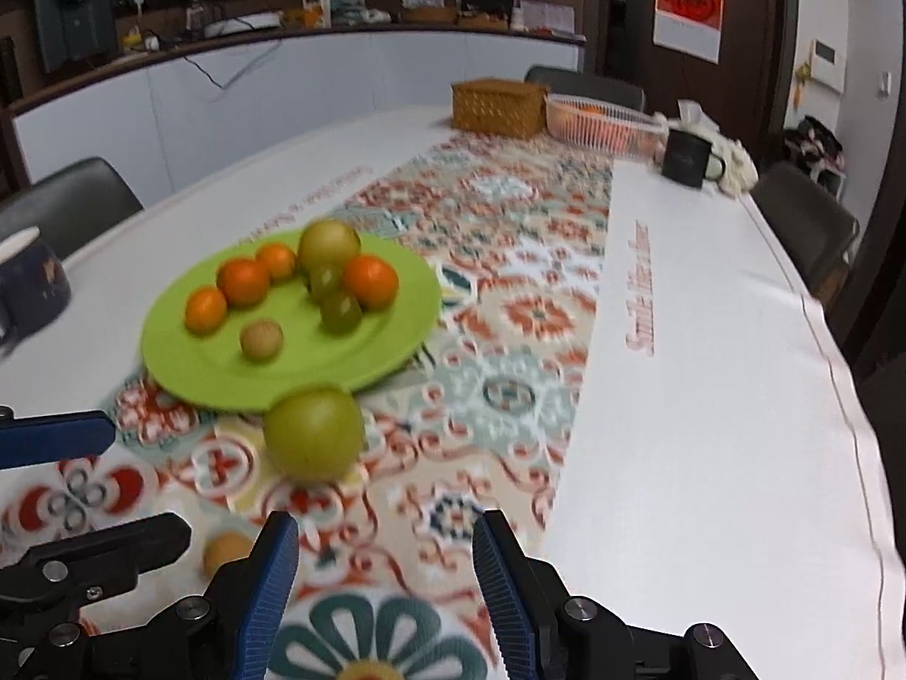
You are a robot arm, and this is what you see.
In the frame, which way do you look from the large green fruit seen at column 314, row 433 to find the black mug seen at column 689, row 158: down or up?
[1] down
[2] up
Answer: [2] up
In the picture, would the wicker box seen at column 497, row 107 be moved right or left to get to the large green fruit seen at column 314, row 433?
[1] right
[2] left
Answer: [2] left
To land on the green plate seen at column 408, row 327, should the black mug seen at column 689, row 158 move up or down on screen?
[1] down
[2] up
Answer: [1] down
